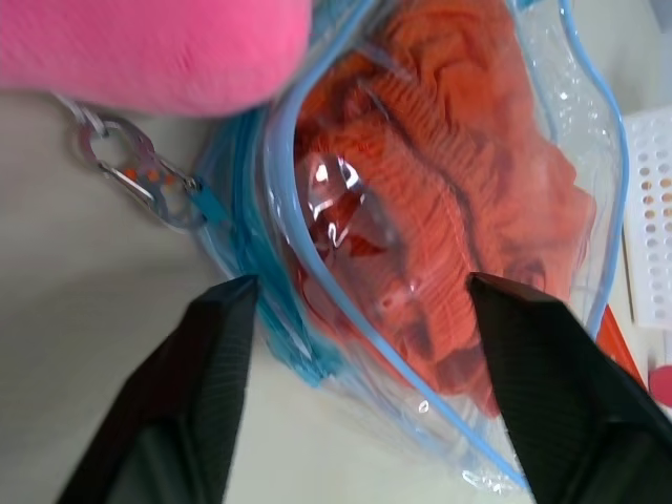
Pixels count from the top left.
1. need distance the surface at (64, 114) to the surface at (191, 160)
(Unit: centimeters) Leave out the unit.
3.3
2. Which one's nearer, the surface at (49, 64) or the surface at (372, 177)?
surface at (49, 64)
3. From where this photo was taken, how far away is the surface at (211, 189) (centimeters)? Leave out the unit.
12.5
